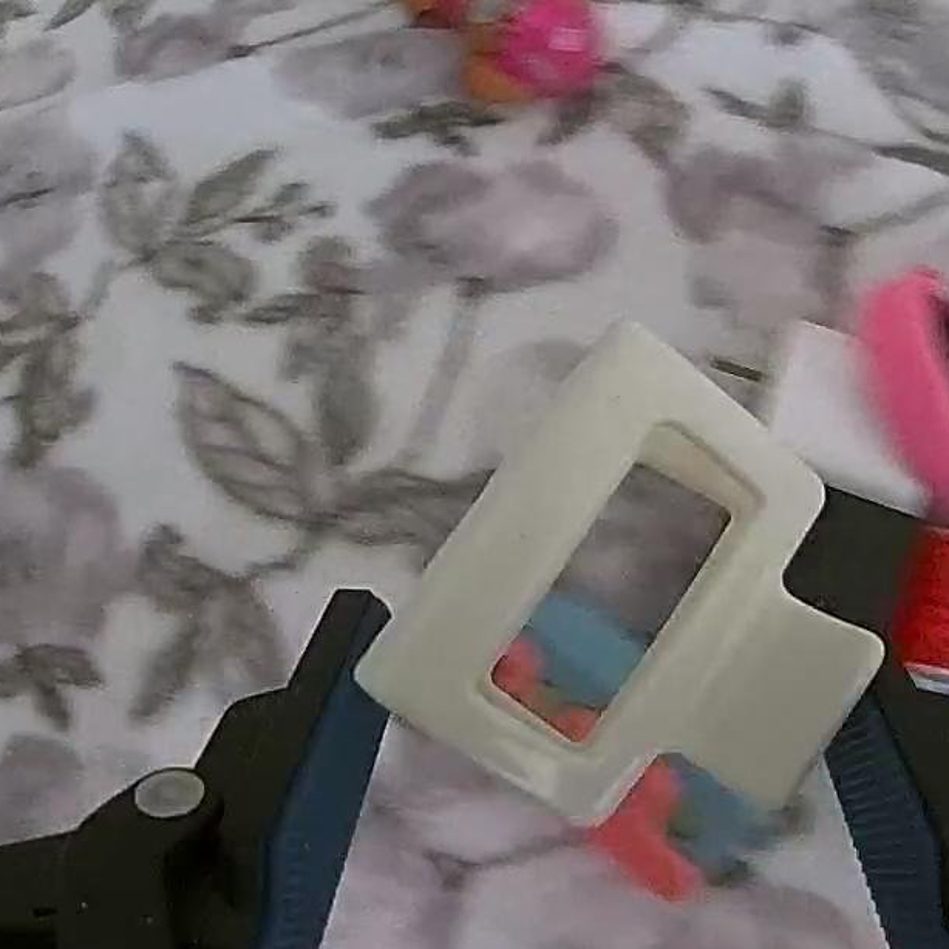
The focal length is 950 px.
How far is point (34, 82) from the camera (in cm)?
29.6
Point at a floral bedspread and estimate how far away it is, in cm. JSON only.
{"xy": [23, 274], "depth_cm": 25.9}
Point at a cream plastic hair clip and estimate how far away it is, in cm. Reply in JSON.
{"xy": [745, 685], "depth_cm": 10.4}
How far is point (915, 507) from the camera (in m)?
0.208
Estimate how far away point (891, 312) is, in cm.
21.7
